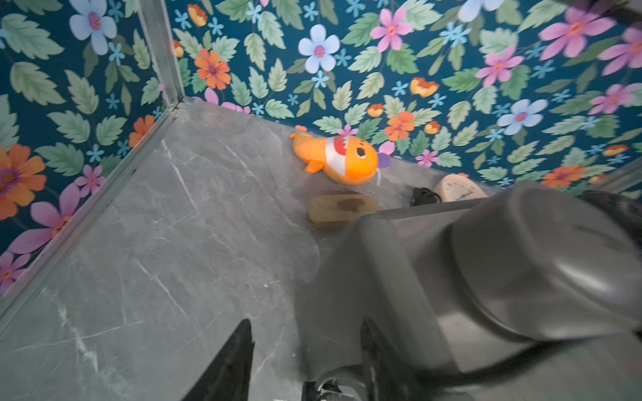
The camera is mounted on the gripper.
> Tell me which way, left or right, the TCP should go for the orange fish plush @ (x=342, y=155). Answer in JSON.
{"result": "right"}
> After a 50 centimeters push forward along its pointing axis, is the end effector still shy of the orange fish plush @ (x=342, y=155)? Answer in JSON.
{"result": false}
